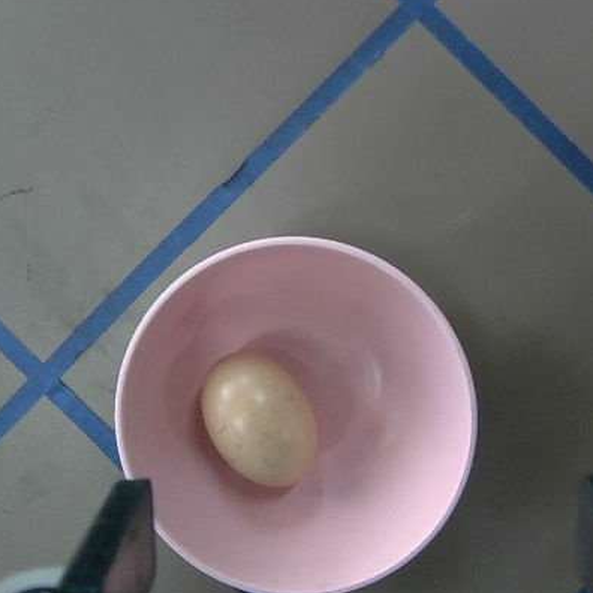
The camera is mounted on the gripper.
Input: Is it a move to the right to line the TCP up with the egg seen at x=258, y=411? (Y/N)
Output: N
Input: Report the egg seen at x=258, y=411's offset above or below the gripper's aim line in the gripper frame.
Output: down 2.1 centimetres
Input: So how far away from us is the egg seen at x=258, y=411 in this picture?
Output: about 27.7 centimetres
